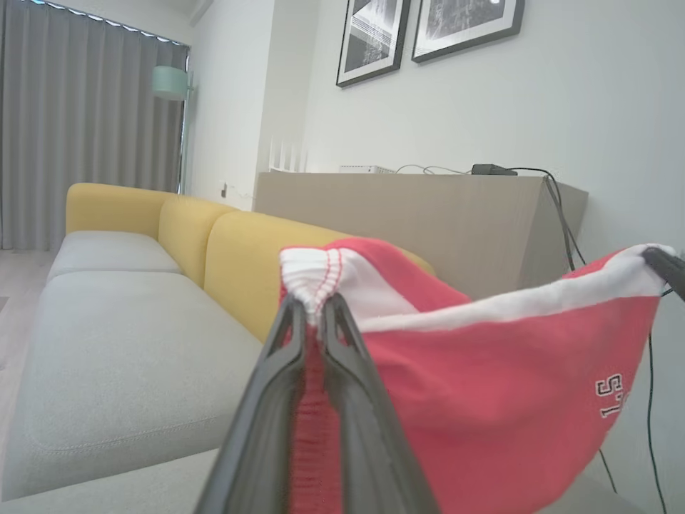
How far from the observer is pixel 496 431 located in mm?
141

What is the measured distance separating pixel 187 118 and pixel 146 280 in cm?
226.1

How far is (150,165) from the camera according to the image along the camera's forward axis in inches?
115.92

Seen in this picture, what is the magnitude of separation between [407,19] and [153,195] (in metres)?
1.874

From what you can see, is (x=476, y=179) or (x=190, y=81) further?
(x=190, y=81)

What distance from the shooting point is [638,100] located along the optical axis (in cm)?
81.4

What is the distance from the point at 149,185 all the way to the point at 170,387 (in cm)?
286.1

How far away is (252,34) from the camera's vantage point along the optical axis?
1896 millimetres

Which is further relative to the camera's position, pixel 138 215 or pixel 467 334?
pixel 138 215

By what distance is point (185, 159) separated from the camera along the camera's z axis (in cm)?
294.1

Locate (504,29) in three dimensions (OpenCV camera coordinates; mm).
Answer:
(485, -682, 1054)

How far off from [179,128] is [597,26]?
121.66 inches

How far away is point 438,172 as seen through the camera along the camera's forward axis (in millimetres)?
1227

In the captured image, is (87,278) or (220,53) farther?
(220,53)

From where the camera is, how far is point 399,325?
0.117 m

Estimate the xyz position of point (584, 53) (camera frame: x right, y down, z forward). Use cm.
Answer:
(61.4, -51.6, 90.4)

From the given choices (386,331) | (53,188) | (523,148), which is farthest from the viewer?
(53,188)

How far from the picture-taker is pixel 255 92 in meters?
1.839

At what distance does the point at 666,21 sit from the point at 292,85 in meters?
1.487

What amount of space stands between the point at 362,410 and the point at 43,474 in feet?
2.211

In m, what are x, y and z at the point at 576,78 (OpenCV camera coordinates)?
(0.599, -0.459, 0.918)

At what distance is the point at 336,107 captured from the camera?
168.3 cm

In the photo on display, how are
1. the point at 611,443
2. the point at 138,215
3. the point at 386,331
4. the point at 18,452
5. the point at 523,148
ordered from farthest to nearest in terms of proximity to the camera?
the point at 138,215, the point at 523,148, the point at 611,443, the point at 18,452, the point at 386,331
